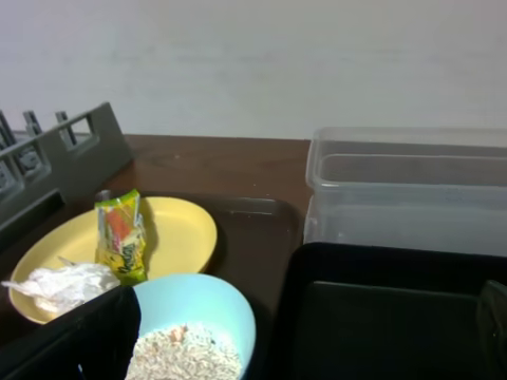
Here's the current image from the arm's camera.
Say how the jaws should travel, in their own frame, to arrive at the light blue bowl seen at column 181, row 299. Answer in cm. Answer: left 9.7 centimetres, then down 12.4 centimetres, then forward 14.1 centimetres
